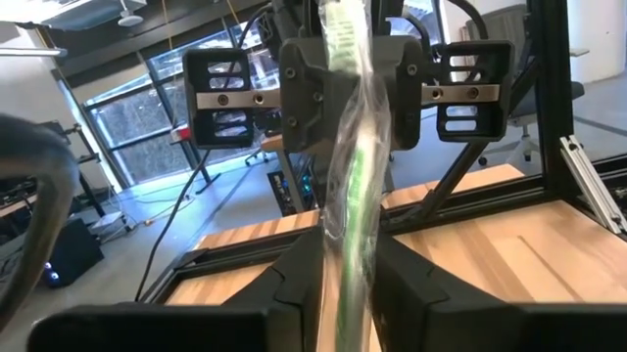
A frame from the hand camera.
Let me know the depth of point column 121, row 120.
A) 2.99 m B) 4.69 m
B)

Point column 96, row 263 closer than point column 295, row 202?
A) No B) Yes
A)

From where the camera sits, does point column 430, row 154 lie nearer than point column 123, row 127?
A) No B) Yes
B)

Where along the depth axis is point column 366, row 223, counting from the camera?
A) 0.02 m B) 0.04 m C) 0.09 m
C)

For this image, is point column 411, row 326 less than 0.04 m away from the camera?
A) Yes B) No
B)

